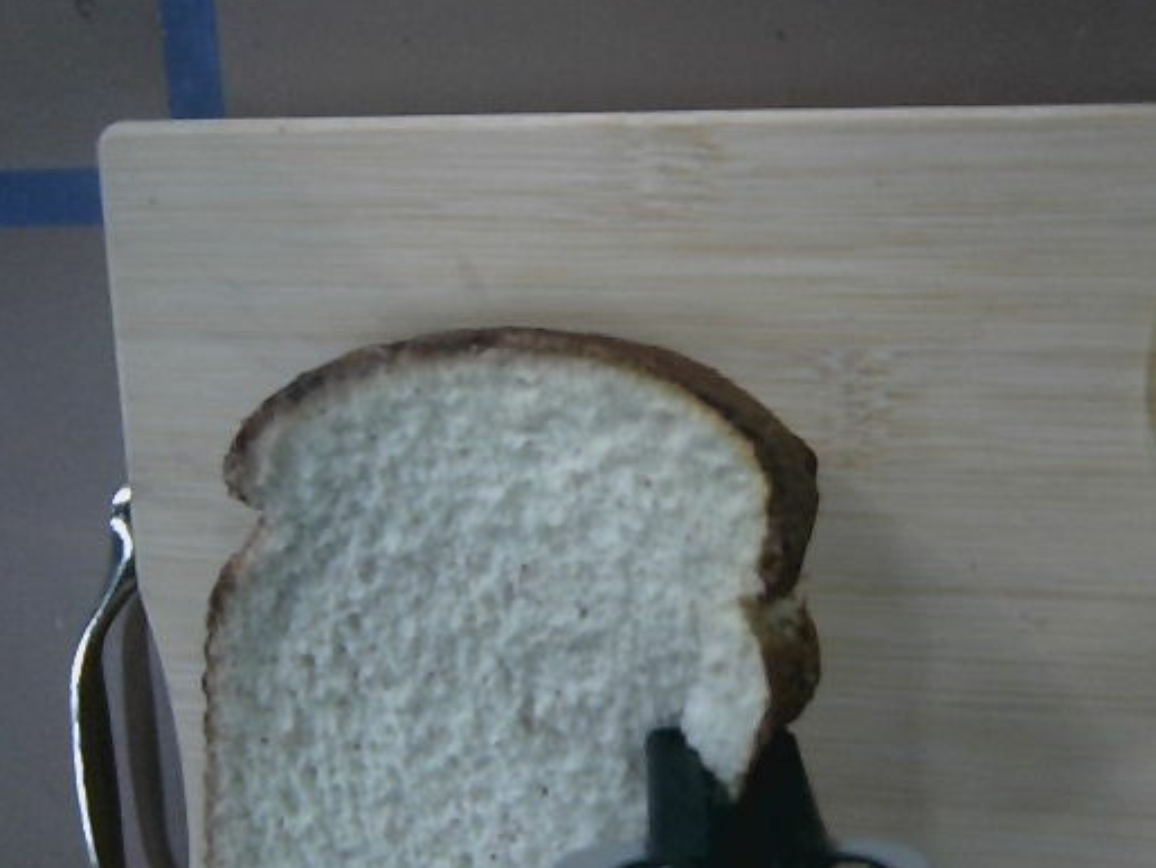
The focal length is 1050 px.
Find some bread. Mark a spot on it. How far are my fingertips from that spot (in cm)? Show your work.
Where the fingertips would meet: pixel (720, 797), depth ≈ 16.0 cm
Bread: pixel (520, 556), depth ≈ 15.6 cm
Forward = object depth - fingertip depth = 15.6 - 16.0 = -0.4 cm
Right of the fingertips ≈ -3.0 cm
Down from the fingertips ≈ -3.7 cm
Distance = √(forward² + right² + down²) = √((-0.4)² + (-3.0)² + (-3.7)²) = 4.8 cm
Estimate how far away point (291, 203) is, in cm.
16.8
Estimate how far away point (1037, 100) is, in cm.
16.3
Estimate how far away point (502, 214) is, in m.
0.164
